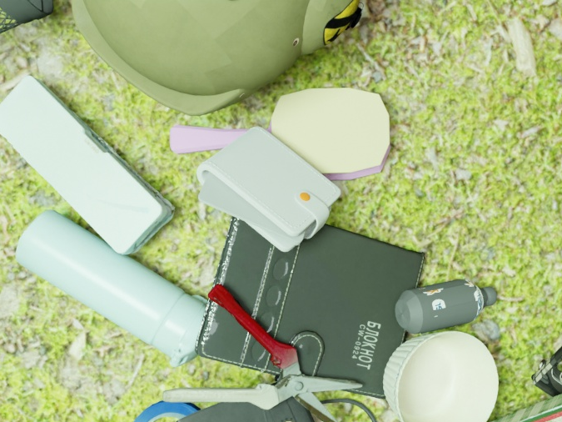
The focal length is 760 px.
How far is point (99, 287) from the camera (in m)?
0.741
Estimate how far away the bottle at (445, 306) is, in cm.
78.2
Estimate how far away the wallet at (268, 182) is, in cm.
71.1
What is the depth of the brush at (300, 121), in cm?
78.1
